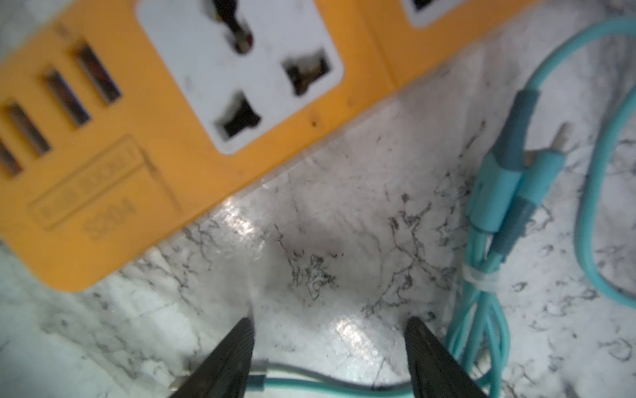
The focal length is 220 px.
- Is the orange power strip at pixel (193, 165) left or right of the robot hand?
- Left.
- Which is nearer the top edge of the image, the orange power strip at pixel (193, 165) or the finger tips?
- The orange power strip at pixel (193, 165).
